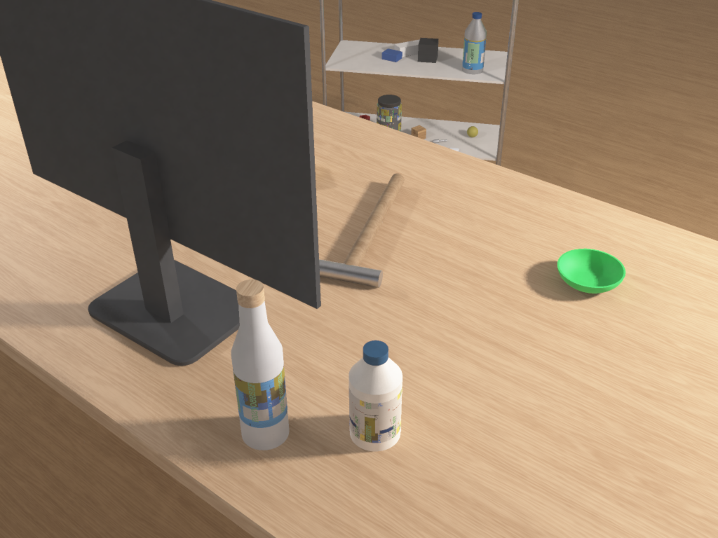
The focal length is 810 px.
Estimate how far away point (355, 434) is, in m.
1.00
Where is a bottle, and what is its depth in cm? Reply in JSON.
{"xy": [375, 398], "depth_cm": 95.1}
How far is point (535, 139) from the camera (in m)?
3.47
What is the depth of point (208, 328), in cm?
118.0
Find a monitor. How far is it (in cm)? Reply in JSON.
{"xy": [177, 148], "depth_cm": 101.5}
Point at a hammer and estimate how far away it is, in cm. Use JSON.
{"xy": [364, 243], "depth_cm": 132.8}
